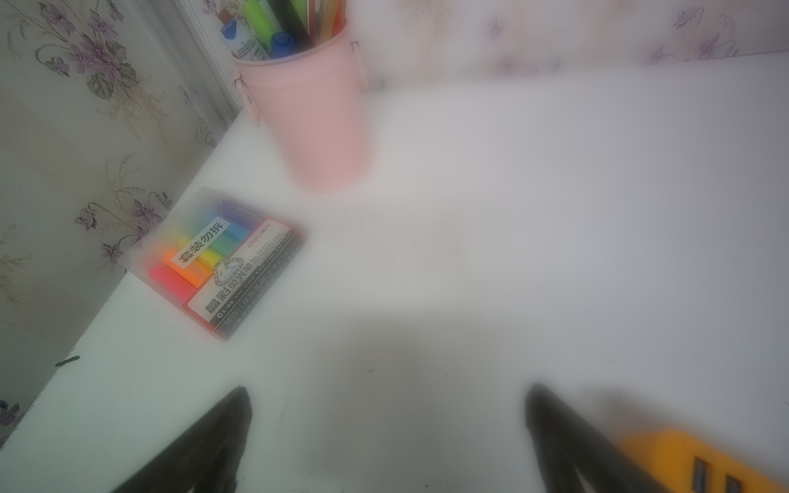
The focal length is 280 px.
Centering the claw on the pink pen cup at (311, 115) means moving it 7 centimetres left and 7 centimetres up.
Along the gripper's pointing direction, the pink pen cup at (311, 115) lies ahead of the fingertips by 19 centimetres.
